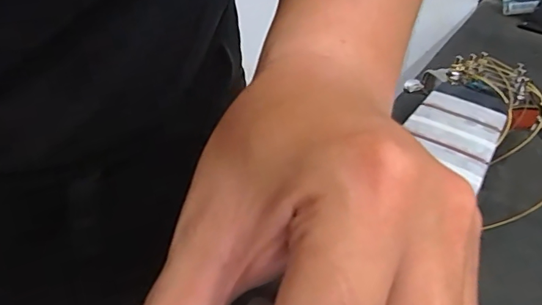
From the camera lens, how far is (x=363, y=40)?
0.18m

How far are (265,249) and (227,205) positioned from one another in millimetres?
16

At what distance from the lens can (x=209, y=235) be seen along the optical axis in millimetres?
130

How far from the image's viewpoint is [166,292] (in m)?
0.13

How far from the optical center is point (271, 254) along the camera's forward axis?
0.12 metres

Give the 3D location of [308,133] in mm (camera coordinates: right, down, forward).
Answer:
(10, -5, 118)

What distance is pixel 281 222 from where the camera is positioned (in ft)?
0.38

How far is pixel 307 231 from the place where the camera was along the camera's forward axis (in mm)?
105

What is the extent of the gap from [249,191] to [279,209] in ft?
0.04

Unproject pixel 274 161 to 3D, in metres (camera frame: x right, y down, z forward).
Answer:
(0.001, 0.002, 0.120)

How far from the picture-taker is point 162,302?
0.418 ft

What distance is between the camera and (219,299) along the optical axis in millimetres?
128

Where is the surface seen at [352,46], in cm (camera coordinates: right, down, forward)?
(3.1, -4.0, 17.4)

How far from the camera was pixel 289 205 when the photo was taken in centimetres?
11.2
